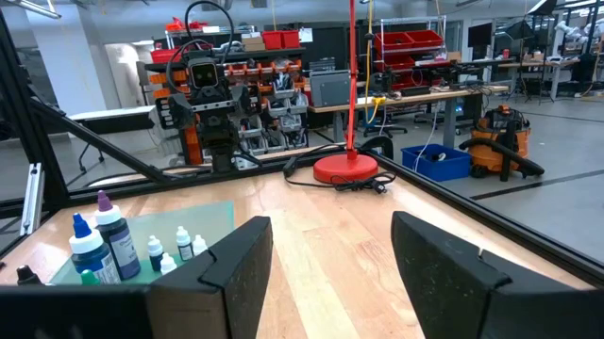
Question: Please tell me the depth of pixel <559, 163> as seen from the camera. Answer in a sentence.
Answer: That's 8.9 feet.

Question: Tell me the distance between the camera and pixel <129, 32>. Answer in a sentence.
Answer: It's roughly 13.9 feet from the lens.

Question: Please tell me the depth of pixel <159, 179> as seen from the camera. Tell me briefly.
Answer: Estimated at 2.3 feet.

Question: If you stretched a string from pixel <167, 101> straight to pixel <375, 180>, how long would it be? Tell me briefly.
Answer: Just about 1.3 feet.

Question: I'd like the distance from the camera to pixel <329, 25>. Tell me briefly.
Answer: Estimated at 14.0 feet.

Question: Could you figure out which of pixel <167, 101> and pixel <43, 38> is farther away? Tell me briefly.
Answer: Looks like pixel <43, 38>.

